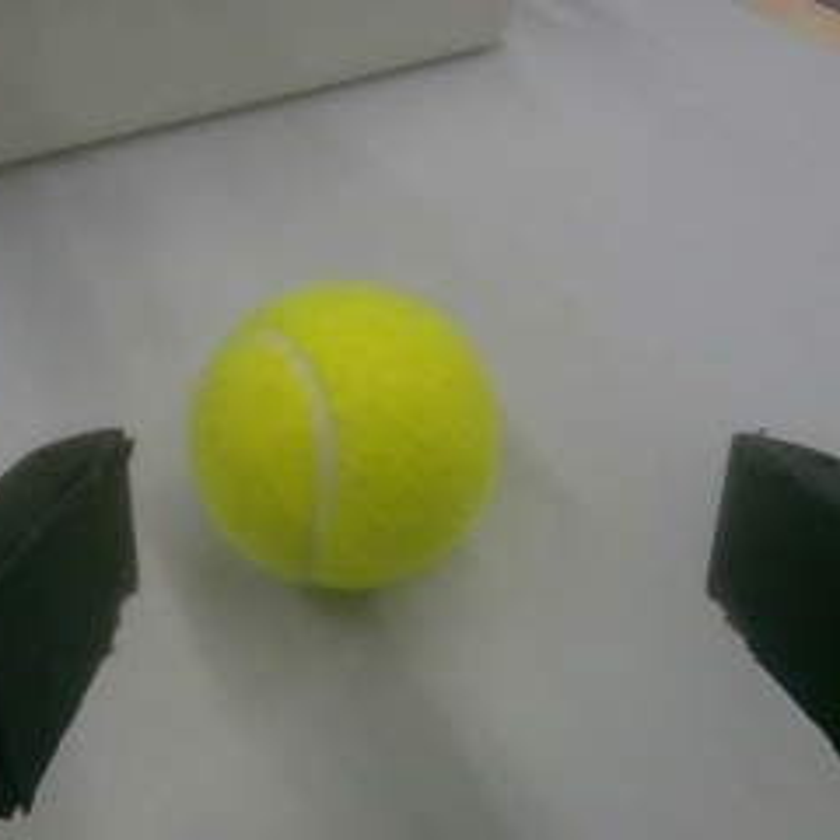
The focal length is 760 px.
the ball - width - 63 mm.
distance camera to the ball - 139 mm.
